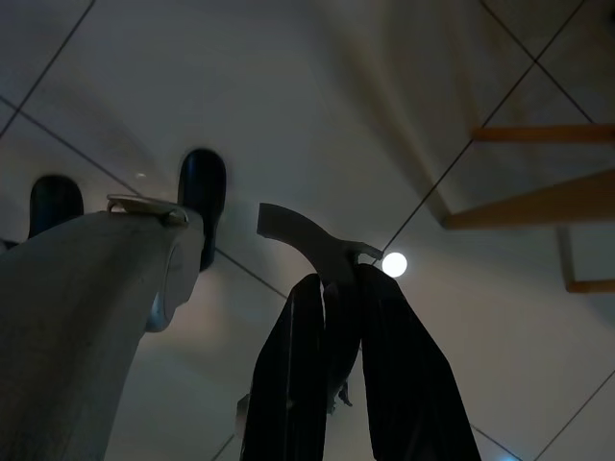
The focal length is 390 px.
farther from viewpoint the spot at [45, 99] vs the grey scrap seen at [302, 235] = spot at [45, 99]
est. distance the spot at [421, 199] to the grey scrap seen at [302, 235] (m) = 0.602
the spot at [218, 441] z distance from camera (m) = 0.693
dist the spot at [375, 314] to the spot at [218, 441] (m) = 0.731
